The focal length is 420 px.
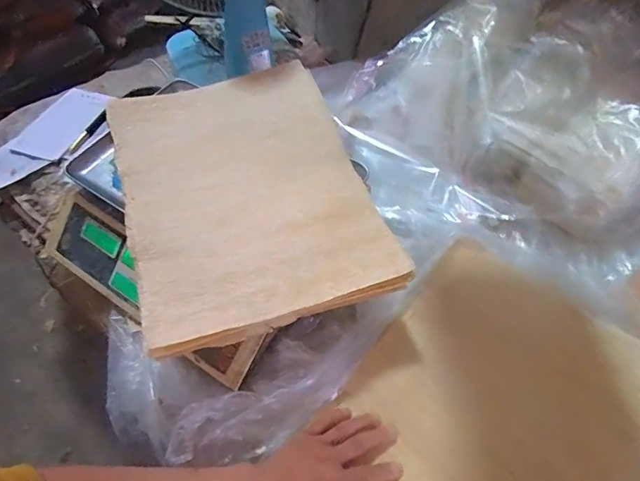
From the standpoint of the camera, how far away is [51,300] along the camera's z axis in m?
0.993

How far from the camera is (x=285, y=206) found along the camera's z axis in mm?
491

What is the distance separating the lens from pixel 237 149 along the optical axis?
536 millimetres

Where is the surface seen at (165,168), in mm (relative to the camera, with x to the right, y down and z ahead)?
(-197, -90, 509)

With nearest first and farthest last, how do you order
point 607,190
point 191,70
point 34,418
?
point 607,190 < point 191,70 < point 34,418

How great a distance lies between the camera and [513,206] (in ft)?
2.123

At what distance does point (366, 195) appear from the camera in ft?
1.695

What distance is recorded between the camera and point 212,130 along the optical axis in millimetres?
541

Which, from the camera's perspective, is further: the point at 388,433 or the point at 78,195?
the point at 78,195

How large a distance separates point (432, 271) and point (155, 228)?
1.186 feet

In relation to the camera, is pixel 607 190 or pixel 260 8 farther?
pixel 260 8

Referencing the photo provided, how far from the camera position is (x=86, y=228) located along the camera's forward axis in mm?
523

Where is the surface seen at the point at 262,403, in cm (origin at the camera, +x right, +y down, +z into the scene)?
(-6.3, 17.7, 44.8)

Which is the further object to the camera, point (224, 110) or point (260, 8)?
point (260, 8)

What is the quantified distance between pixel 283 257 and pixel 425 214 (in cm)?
28.9

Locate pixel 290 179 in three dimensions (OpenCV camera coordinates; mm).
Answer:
(-38, -76, 514)

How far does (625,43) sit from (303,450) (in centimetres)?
79.3

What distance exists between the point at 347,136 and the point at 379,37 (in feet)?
0.660

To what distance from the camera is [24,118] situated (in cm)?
72.9

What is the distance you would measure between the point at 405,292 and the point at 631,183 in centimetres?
31.7

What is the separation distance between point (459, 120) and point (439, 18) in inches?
6.81

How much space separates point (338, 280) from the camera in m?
0.441

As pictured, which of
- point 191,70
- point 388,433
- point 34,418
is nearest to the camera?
point 388,433
